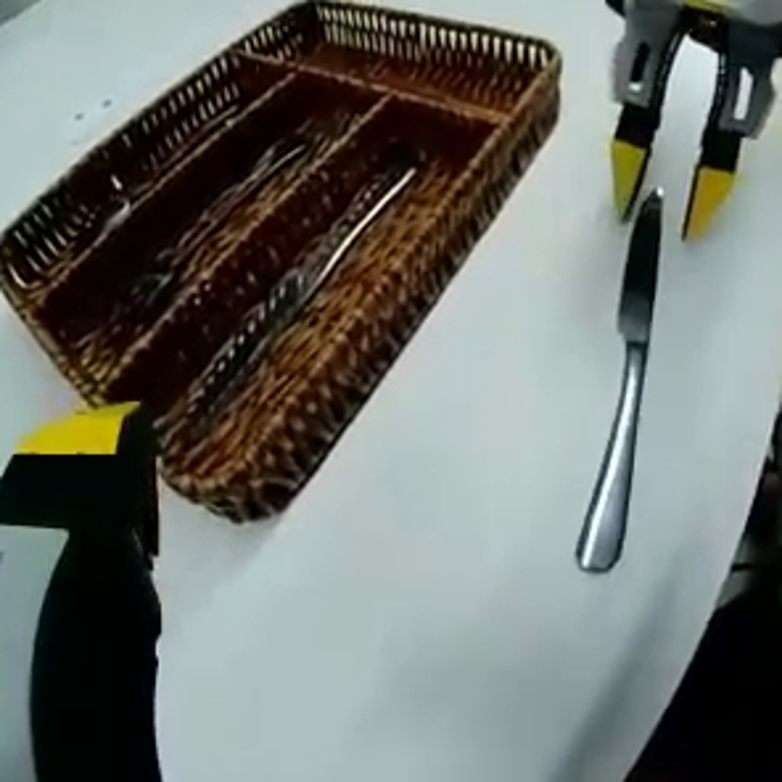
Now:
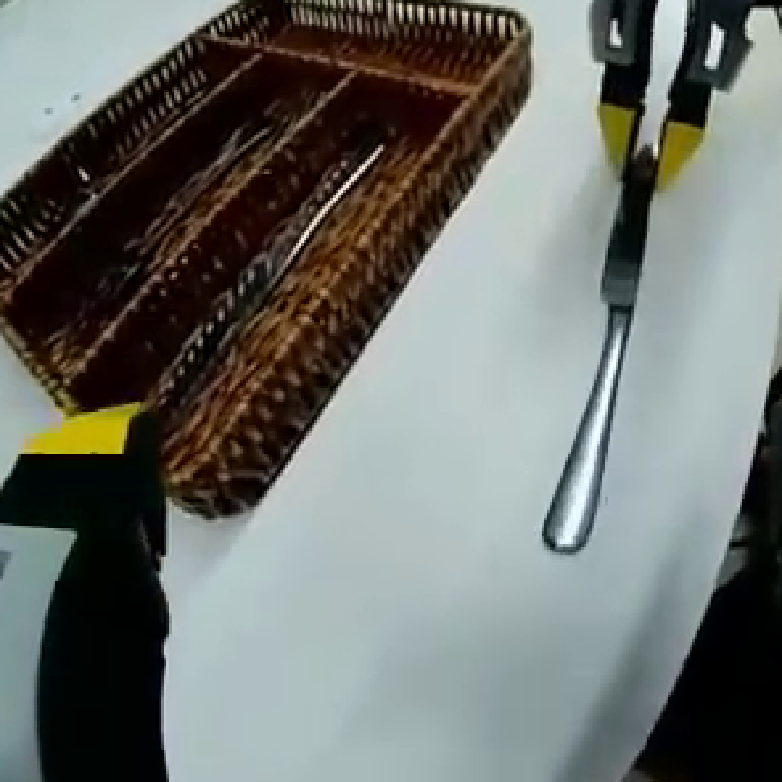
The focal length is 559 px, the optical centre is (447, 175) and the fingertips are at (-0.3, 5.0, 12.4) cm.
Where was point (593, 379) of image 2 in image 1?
[614, 413]
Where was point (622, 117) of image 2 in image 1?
[634, 157]
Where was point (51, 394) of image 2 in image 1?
[85, 398]
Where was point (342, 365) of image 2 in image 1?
[371, 381]
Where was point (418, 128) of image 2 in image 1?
[449, 153]
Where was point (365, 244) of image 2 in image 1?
[398, 266]
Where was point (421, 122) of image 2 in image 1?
[452, 148]
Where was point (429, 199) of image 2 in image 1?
[459, 224]
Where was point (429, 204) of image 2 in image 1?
[459, 229]
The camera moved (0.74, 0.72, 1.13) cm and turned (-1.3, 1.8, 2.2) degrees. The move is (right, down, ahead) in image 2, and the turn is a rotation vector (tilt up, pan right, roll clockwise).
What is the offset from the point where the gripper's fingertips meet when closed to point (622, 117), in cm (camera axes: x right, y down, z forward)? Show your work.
Same point in image 1: (634, 157)
Lens distortion: too large to triangulate
Depth by eye ≈ 27.8 cm
Right of the camera ≈ 9.0 cm
Down from the camera ≈ -3.0 cm
Offset = (right, down, depth) − fingertips = (9.0, -3.0, 27.8) − (-0.3, 5.0, 12.4) = (9.3, -8.0, 15.4) cm
If I closed now, would that point be between the fingertips? no
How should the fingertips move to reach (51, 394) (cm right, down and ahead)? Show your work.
Same point in image 1: (85, 398)
Lens distortion: too large to triangulate
Depth by eye ≈ 18.6 cm
Right of the camera ≈ -17.4 cm
Down from the camera ≈ 9.7 cm
Offset = (right, down, depth) − fingertips = (-17.4, 9.7, 18.6) − (-0.3, 5.0, 12.4) = (-17.1, 4.7, 6.2) cm
If I closed now, would that point be between the fingertips? no
